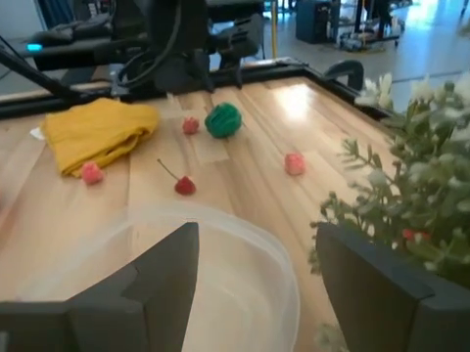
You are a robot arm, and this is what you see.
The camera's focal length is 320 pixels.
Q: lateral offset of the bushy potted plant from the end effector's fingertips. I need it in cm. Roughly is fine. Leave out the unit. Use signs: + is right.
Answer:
+6
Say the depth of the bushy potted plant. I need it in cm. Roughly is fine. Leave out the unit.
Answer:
10
